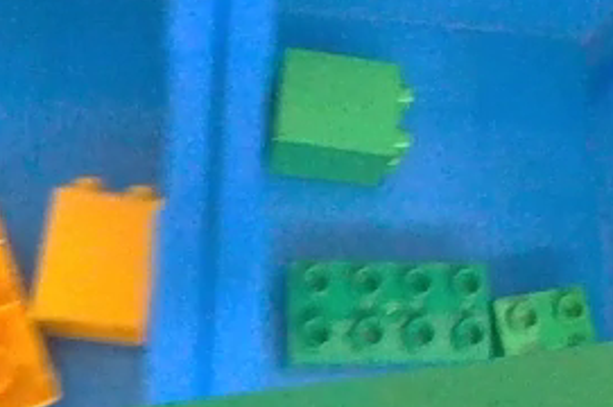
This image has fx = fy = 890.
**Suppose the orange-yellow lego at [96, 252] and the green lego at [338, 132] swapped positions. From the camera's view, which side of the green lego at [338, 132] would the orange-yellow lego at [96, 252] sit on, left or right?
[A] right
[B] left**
[A]

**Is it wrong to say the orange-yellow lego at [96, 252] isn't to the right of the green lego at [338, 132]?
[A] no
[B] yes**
[A]

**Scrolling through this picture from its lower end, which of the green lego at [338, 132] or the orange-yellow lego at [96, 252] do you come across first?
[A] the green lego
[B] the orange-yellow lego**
[B]

